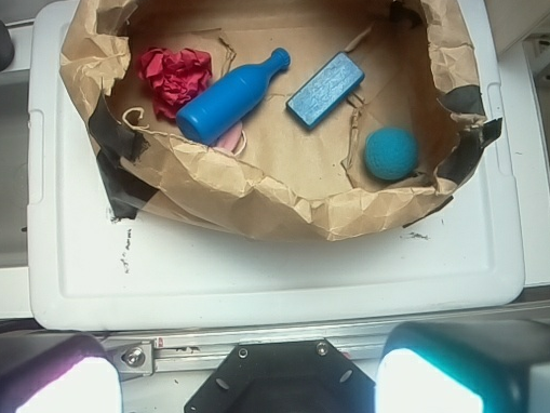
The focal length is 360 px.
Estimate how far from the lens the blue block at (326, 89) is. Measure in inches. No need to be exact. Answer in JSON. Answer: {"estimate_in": 12}
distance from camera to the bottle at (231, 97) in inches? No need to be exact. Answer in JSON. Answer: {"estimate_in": 11}
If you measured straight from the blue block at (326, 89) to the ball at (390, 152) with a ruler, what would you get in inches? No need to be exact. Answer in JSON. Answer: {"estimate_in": 3}
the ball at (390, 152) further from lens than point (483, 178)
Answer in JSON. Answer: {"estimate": false}
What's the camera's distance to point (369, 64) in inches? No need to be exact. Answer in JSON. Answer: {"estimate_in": 12}
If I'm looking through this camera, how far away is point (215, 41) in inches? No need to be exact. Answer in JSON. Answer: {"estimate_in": 12}
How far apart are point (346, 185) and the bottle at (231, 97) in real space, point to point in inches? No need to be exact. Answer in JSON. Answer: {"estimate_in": 4}
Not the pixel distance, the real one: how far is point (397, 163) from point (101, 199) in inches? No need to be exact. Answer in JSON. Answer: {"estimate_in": 10}
